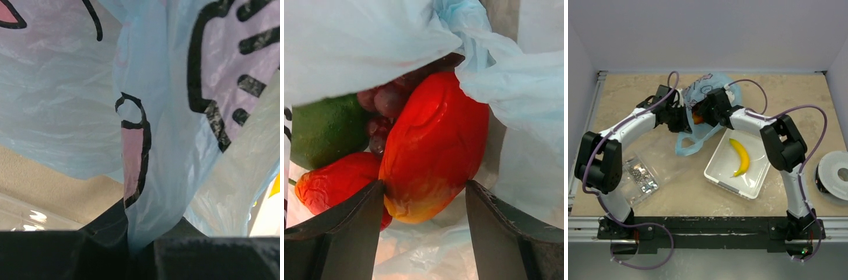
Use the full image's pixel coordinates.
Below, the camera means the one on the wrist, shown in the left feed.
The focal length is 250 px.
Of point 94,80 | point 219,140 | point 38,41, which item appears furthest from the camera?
point 94,80

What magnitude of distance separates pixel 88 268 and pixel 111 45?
0.175 m

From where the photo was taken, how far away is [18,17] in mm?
164

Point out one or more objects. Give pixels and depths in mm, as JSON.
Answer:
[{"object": "bag", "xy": [57, 105], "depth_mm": 193}]

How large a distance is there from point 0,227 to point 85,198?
6.8 cm

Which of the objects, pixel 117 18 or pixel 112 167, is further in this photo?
pixel 112 167

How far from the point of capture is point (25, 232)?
3.5 centimetres

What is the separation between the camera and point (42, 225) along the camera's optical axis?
8.80 inches

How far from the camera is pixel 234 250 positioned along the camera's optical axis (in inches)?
1.21

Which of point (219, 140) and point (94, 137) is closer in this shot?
point (219, 140)

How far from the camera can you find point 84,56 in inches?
7.30

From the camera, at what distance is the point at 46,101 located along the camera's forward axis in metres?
0.190

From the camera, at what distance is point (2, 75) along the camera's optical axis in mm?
174

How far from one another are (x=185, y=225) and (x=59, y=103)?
0.145 metres

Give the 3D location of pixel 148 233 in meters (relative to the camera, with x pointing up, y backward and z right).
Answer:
(-0.027, -0.071, 0.003)

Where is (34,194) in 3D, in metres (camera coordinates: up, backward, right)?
(-0.045, -0.212, -0.086)

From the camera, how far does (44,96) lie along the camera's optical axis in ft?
0.617
